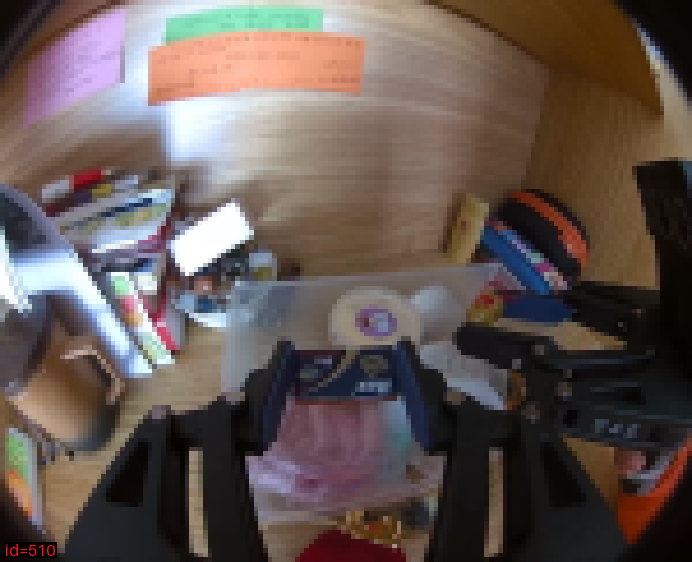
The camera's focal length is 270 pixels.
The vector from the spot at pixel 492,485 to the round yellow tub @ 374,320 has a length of one hundred seventy-six millimetres.
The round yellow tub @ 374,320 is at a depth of one hundred eighty-nine millimetres.
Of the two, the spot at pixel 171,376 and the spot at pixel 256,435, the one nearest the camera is the spot at pixel 256,435.
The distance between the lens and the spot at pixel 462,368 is one hundred forty-five millimetres.
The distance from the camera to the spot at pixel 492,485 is one hundred forty-one millimetres.
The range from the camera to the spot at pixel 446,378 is one hundred thirty-nine millimetres.
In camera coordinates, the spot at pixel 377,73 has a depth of two hundred eleven millimetres.
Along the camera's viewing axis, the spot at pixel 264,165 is two hundred forty millimetres out.
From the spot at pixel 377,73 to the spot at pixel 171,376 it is three hundred fifty-seven millimetres.
